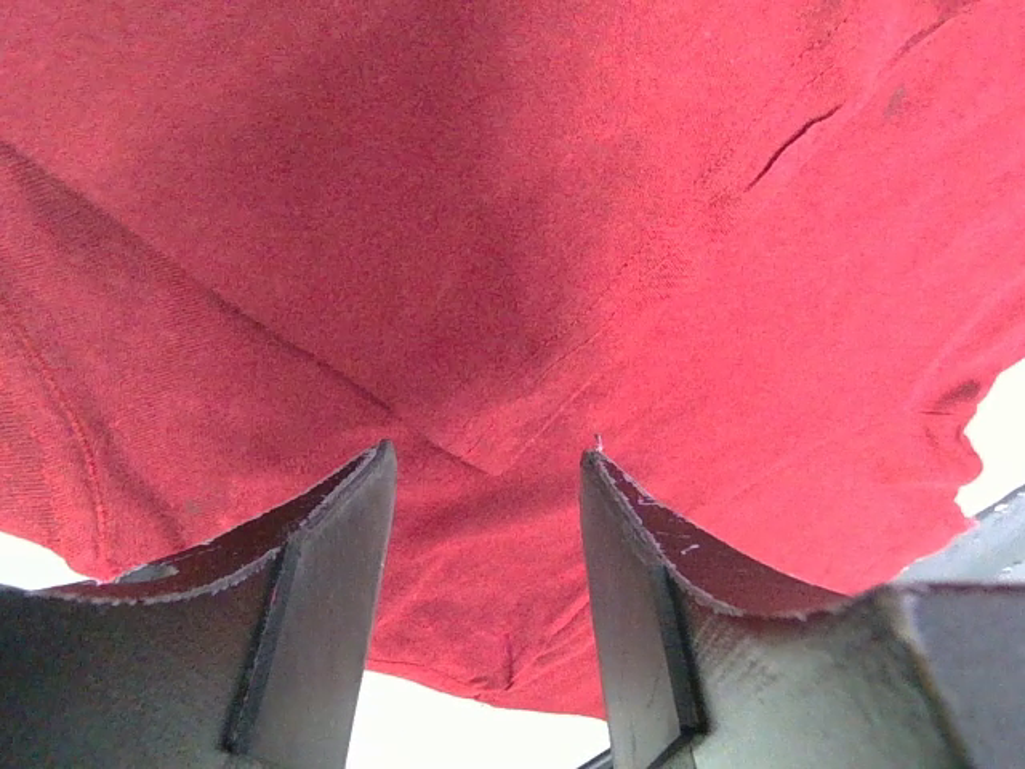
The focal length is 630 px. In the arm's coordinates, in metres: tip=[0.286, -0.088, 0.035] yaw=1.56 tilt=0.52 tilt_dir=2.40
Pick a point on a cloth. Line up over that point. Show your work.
Cloth: pixel (489, 233)
Spot straight below the gripper: (453, 408)
Error right in the picture ~ 0.009 m
Error up in the picture ~ 0.048 m
Picture right, in the arm's axes = (cos(yaw), sin(yaw)) = (cos(1.56), sin(1.56)) = (0.011, 1.000)
Picture up, in the arm's axes = (-sin(yaw), cos(yaw)) = (-1.000, 0.011)
Move = error right * picture right + error up * picture up = 0.009 * (0.011, 1.000) + 0.048 * (-1.000, 0.011) = (-0.048, 0.010) m
Target = tip + move = (0.286, -0.088) + (-0.048, 0.010) = (0.238, -0.078) m
Length of the move = sqrt((-0.048)**2 + 0.010**2) = 0.049 m
Lined up before moving (within 0.02 m)? 0.049 >= 0.02, so no
